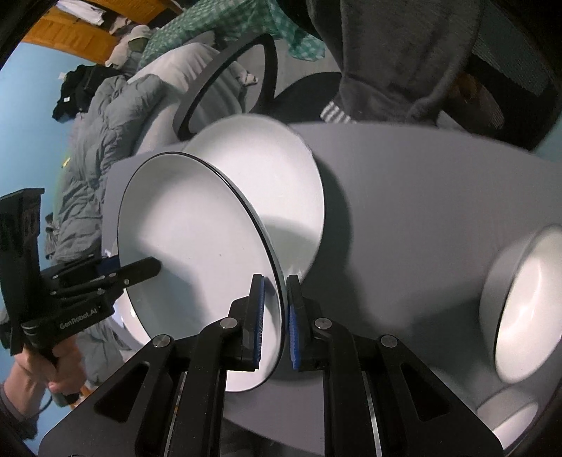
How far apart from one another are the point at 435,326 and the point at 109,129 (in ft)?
3.227

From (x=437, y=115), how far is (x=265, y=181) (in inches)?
12.23

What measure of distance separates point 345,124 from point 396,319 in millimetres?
160

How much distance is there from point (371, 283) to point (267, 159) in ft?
0.406

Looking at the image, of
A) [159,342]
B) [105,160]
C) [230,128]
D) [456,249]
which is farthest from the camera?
[105,160]

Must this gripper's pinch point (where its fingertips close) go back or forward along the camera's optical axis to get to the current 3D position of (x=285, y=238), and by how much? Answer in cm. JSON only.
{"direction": "forward", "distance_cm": 3.0}

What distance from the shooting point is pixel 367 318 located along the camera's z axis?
0.148m

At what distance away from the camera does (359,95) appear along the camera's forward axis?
31.6 cm

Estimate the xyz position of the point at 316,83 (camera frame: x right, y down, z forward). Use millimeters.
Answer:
(91, -304, 376)

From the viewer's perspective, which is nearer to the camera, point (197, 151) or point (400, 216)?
point (400, 216)

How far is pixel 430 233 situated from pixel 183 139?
40.8 cm

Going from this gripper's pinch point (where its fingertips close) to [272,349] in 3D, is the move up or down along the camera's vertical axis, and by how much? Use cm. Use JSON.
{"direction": "down", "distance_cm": 3.3}

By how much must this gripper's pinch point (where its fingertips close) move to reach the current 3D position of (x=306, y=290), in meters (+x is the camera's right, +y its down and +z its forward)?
(0.027, 0.014, 0.041)

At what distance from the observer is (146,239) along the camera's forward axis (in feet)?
0.533

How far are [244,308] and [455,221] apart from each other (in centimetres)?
15.6

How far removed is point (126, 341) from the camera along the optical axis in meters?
0.317

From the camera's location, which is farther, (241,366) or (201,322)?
(201,322)

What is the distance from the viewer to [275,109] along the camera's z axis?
416 millimetres

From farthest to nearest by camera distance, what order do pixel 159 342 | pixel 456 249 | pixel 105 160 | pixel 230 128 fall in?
1. pixel 105 160
2. pixel 230 128
3. pixel 456 249
4. pixel 159 342

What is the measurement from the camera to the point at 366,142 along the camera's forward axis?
0.149 meters

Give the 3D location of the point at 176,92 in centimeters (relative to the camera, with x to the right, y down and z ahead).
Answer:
(-37.1, -52.6, 65.9)

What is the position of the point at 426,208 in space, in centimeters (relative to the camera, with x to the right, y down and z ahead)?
(11.3, -1.5, 13.0)

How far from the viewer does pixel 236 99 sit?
3.033ft

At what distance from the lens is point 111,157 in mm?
632

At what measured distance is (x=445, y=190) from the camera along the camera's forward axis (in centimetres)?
12.2

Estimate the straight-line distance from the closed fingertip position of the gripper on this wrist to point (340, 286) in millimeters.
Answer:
60

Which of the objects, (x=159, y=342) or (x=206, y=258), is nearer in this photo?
(x=159, y=342)
